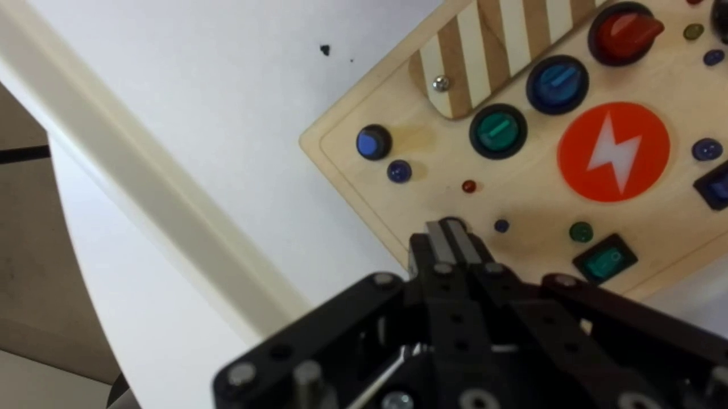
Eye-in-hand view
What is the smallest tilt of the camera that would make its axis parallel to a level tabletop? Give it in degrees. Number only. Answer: 72
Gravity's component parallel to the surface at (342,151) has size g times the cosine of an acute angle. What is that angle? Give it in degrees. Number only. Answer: 87
